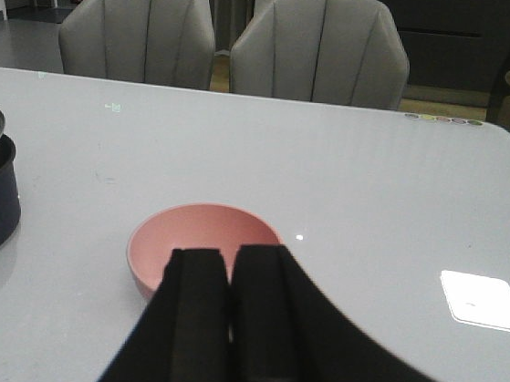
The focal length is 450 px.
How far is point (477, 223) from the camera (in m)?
0.553
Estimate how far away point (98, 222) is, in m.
0.512
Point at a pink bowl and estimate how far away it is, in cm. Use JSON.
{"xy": [194, 225], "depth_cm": 44.7}
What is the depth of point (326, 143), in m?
0.740
